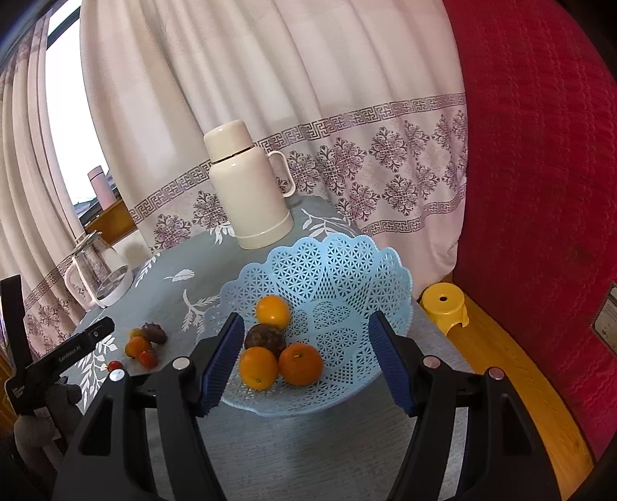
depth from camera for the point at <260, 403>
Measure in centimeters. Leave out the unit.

15.5

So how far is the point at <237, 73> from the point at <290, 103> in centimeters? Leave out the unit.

17.9

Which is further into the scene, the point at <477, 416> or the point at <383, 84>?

point at <383, 84>

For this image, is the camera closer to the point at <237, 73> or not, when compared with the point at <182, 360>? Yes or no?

No

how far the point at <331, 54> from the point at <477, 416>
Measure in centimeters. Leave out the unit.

80.1

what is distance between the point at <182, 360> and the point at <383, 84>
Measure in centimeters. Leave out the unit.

78.3

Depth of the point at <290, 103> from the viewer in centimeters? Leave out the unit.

57.1

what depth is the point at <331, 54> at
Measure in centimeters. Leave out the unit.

52.0

